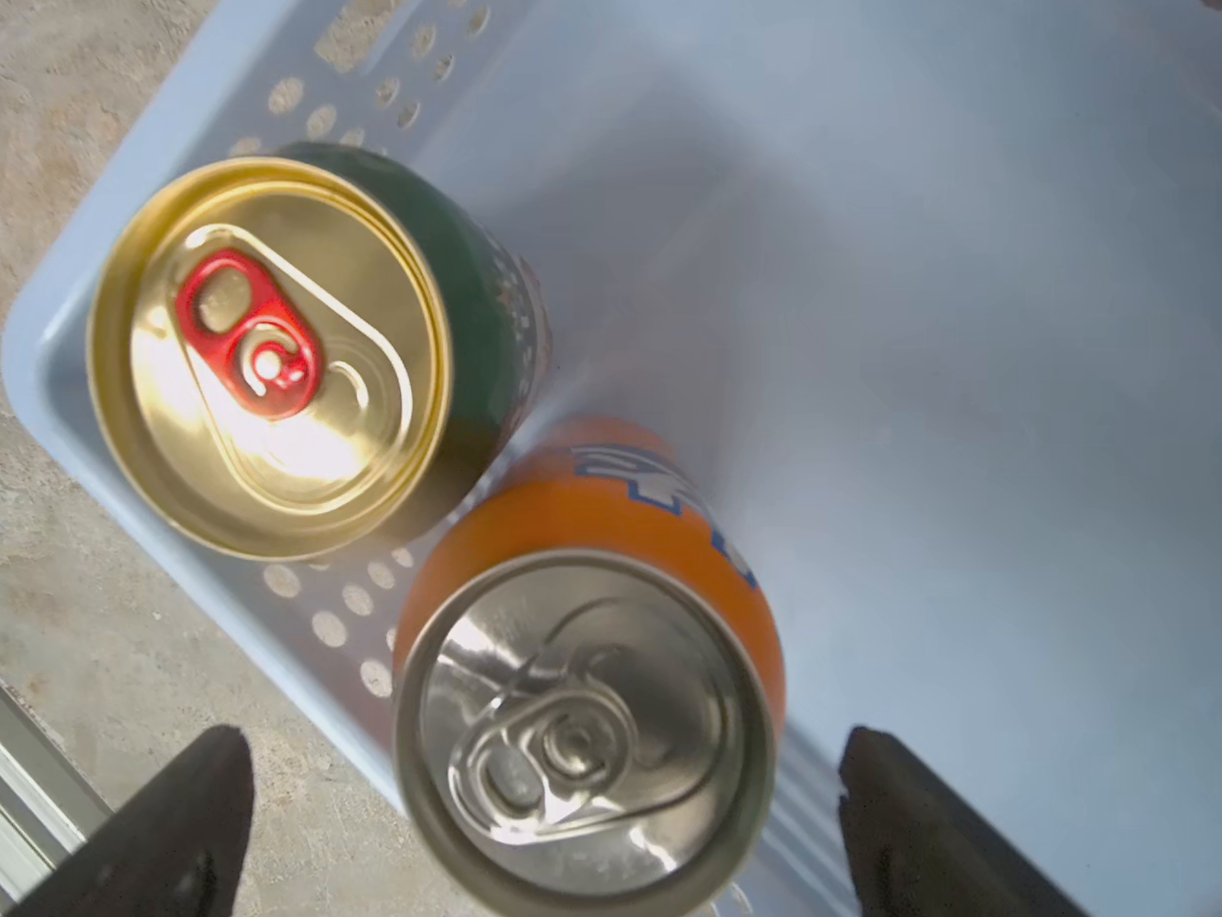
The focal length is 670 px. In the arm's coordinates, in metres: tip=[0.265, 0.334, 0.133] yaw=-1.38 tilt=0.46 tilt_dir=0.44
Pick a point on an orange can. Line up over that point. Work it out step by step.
Orange can: at (589, 667)
Spot straight below the gripper: (549, 749)
Offset right in the picture ≈ 0.006 m
Offset up in the picture ≈ 0.011 m
Picture right, in the arm's axes = (cos(yaw), sin(yaw)) = (cos(-1.38), sin(-1.38)) = (0.190, -0.982)
Picture up, in the arm's axes = (-sin(yaw), cos(yaw)) = (0.982, 0.190)
Move = offset right · picture right + offset up · picture up = 0.006 · (0.190, -0.982) + 0.011 · (0.982, 0.190) = (0.012, -0.004) m
Target = tip + move = (0.265, 0.334) + (0.012, -0.004) = (0.277, 0.330) m
Distance to move = √(0.012² + (-0.004)²) = 0.013 m
Lined up already (within 0.02 m)? 0.013 < 0.02, so yes
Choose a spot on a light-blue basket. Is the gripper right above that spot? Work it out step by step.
Light-blue basket: at (1008, 201)
Spot straight below the gripper: (549, 749)
Offset right in the picture ≈ 0.115 m
Offset up in the picture ≈ 0.096 m
Picture right, in the arm's axes = (cos(yaw), sin(yaw)) = (cos(-1.38), sin(-1.38)) = (0.190, -0.982)
Picture up, in the arm's axes = (-sin(yaw), cos(yaw)) = (0.982, 0.190)
Move = offset right · picture right + offset up · picture up = 0.115 · (0.190, -0.982) + 0.096 · (0.982, 0.190) = (0.116, -0.095) m
Target = tip + move = (0.265, 0.334) + (0.116, -0.095) = (0.381, 0.239) m
Distance to move = √(0.116² + (-0.095)²) = 0.150 m
Lined up (within 0.02 m)? 0.150 ≥ 0.02, so no
